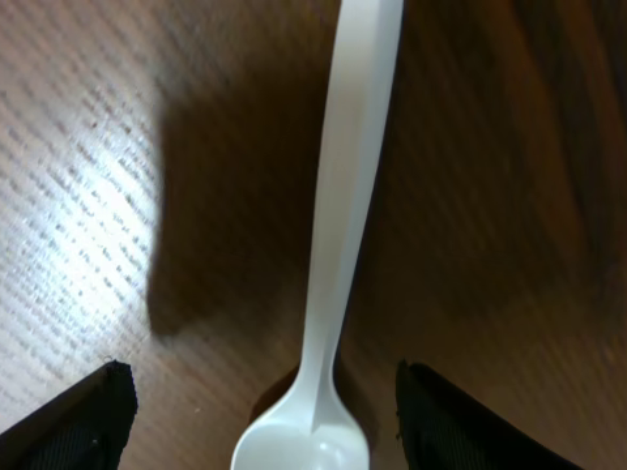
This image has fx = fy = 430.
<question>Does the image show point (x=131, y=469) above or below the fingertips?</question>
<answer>below</answer>
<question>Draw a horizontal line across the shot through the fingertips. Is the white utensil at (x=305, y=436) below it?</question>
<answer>yes</answer>
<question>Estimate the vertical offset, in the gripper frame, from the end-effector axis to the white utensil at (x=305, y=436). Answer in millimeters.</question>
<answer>26 millimeters down</answer>
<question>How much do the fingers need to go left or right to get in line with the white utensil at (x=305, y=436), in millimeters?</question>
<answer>13 millimeters to the right</answer>
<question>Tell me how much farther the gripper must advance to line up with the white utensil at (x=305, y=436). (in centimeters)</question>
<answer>0.7 centimeters</answer>
